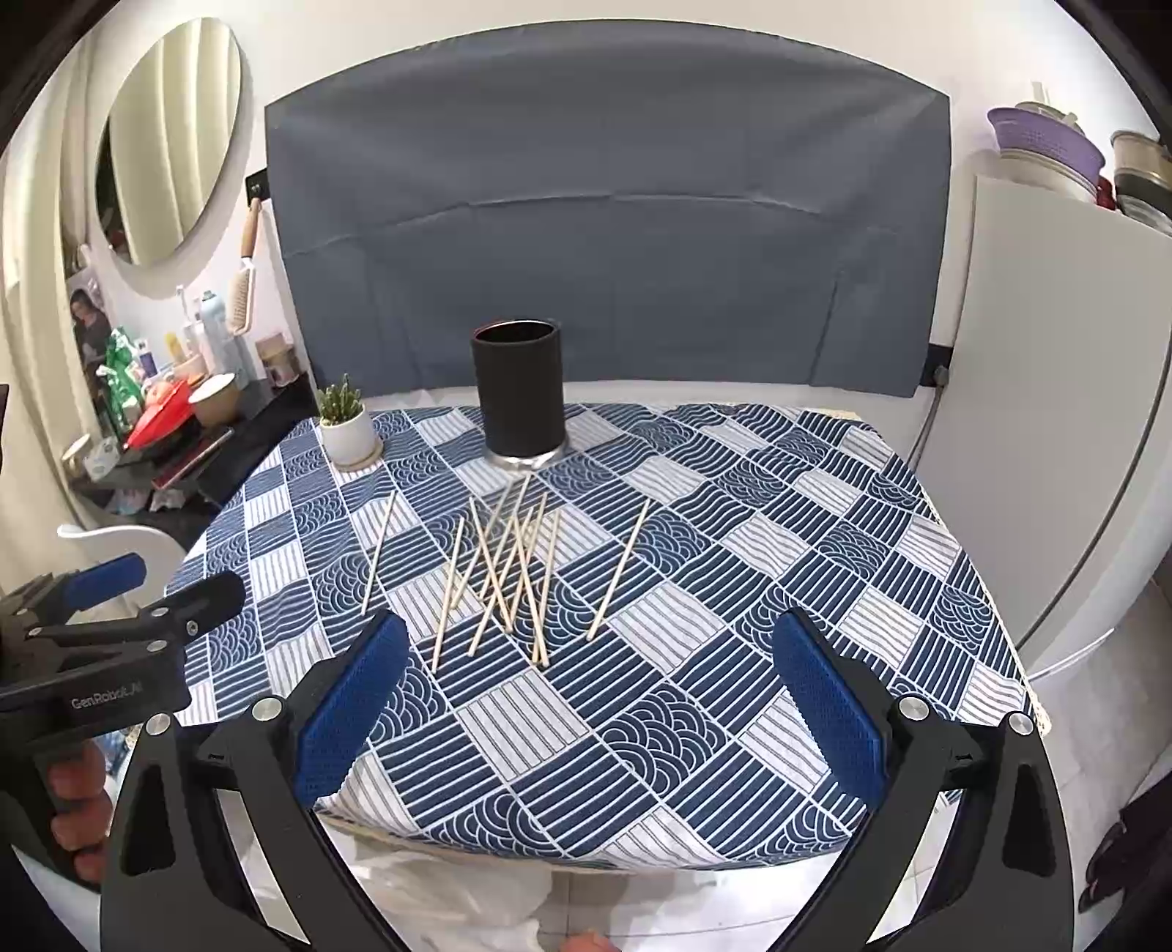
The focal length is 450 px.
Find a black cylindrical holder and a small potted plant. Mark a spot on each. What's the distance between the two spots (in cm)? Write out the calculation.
Black cylindrical holder: at (514, 355), depth ≈ 48.0 cm
Small potted plant: at (348, 431), depth ≈ 54.1 cm
Difference across the image ≈ 24.9 cm
Depth difference = 54.1 − 48.0 = 6.1 cm
Total distance = √(difference across the image² + depth difference²) = √(24.9² + 6.1²) = 25.6 cm
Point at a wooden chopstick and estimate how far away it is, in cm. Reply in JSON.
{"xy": [612, 586], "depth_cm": 40.1}
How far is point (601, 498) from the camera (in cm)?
50.9
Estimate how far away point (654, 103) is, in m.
0.46
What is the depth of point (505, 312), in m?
0.67
